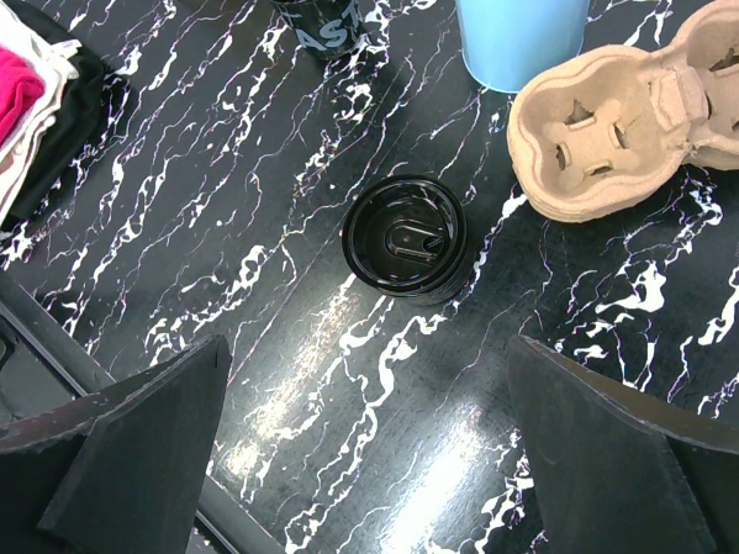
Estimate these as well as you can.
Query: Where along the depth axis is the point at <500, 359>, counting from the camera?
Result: Around 39.2cm.
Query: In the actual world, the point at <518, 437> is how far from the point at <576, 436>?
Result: Around 30.3cm.
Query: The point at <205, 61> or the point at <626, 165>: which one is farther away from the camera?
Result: The point at <205, 61>.
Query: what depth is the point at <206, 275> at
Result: Around 48.9cm.
